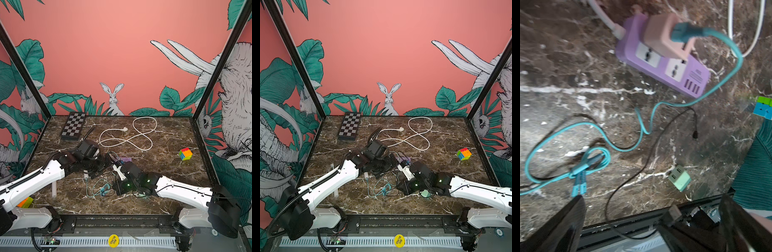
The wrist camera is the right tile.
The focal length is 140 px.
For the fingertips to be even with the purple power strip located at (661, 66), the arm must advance 0.138 metres.
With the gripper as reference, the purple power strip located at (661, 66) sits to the right.
